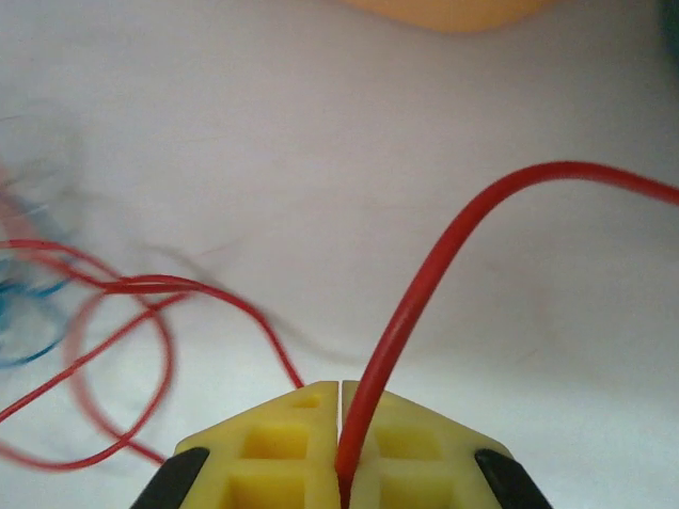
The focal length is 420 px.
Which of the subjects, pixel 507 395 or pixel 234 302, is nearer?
pixel 507 395

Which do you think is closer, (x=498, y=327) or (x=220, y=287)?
(x=498, y=327)

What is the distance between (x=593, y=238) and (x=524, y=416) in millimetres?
57

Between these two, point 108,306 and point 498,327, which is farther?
point 108,306

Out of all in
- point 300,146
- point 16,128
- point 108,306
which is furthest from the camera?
point 16,128

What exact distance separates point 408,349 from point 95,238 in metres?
0.149

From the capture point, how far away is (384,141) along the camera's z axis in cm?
14.3

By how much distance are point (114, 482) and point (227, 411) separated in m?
0.072

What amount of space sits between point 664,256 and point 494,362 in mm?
55

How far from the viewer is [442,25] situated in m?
0.122

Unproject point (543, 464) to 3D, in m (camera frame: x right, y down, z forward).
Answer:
(0.061, 0.063, 0.126)

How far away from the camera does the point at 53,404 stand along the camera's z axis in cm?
19.9

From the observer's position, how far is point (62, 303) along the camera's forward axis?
0.198 meters

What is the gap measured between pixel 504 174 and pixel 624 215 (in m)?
0.035

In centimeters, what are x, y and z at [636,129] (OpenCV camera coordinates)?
(8.4, -3.5, 11.8)

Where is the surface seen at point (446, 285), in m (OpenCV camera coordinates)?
(0.035, 0.010, 0.136)

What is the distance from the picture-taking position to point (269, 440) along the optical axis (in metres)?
0.073

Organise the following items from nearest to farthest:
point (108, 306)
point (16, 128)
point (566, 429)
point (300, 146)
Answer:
point (566, 429), point (300, 146), point (108, 306), point (16, 128)

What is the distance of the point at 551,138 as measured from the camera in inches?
4.94

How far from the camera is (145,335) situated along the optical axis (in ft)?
0.590

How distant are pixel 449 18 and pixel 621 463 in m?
0.135

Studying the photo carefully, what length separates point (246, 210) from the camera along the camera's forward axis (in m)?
0.163

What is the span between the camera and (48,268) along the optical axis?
20.1cm
